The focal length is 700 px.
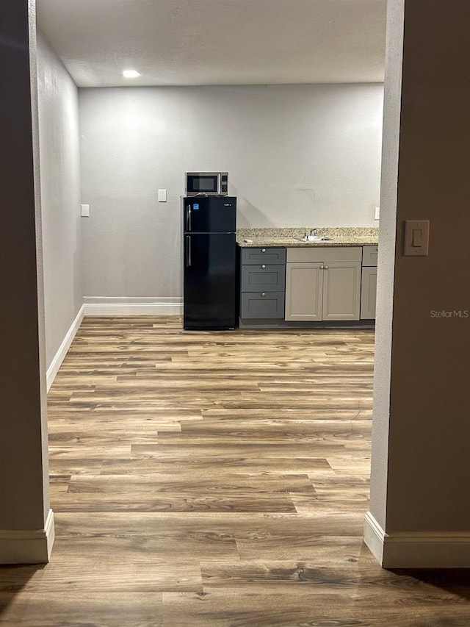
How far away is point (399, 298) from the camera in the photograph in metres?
2.30

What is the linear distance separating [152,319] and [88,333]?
0.94m

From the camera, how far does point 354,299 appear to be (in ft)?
22.4

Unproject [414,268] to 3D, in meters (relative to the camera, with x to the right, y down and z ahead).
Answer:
(0.59, -0.15, 2.29)

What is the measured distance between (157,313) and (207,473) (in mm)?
4454

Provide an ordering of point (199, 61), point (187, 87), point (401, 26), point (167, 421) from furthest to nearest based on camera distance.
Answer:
1. point (187, 87)
2. point (199, 61)
3. point (167, 421)
4. point (401, 26)

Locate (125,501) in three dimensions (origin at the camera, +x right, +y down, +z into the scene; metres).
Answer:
(-0.46, 0.79, 2.91)

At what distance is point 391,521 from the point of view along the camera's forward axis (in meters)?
2.42

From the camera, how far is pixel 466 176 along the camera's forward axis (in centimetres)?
225

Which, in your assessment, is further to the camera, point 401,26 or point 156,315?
point 156,315

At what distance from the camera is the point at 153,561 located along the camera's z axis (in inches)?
96.0

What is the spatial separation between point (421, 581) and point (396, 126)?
1507 mm

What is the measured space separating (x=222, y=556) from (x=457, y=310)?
1182 mm

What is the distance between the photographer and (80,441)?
3.64m

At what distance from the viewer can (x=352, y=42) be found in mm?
5180

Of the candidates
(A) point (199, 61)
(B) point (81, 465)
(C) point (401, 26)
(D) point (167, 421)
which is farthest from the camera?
(A) point (199, 61)

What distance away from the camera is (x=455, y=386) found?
2359 mm

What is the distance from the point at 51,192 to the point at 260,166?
279 cm

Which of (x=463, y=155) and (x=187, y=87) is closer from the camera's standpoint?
(x=463, y=155)

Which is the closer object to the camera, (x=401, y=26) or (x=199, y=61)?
(x=401, y=26)

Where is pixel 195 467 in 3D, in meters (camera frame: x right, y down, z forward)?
(-0.19, 0.73, 3.30)

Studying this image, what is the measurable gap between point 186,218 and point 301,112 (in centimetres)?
176

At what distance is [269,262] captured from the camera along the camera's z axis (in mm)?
6723
